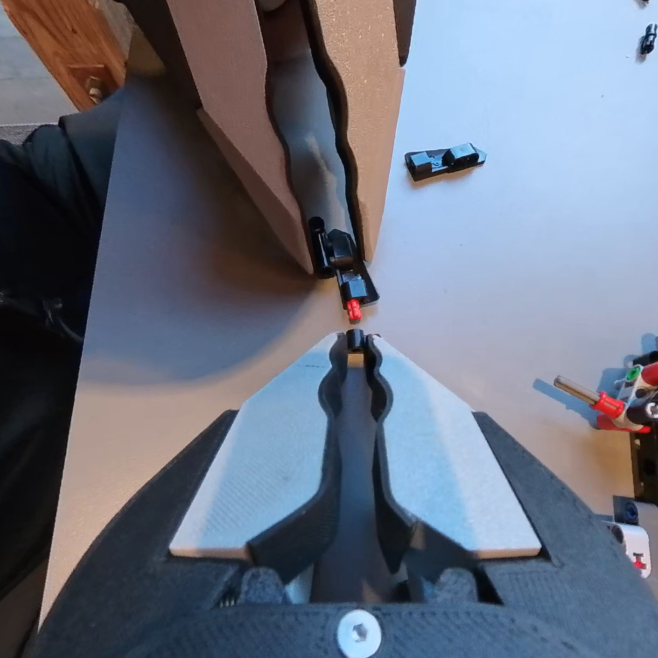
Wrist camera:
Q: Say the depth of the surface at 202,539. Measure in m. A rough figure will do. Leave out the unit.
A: 0.06
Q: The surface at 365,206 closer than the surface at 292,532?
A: nope
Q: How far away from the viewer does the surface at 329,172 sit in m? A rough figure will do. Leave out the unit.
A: 0.19
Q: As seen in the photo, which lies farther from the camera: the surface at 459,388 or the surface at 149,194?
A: surface at 149,194
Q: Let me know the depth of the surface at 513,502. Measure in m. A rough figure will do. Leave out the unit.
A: 0.07
